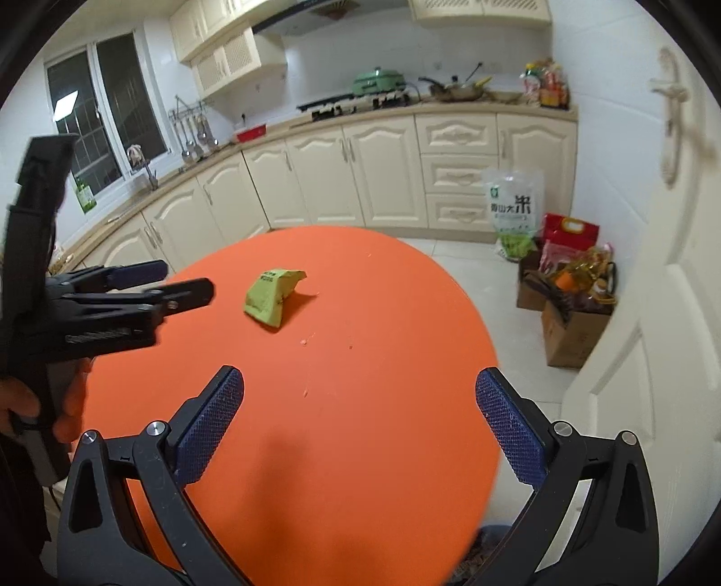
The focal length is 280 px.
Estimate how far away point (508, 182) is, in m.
1.118
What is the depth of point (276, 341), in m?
0.260
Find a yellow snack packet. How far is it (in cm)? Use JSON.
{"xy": [274, 286], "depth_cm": 27.3}
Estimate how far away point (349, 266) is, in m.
0.330
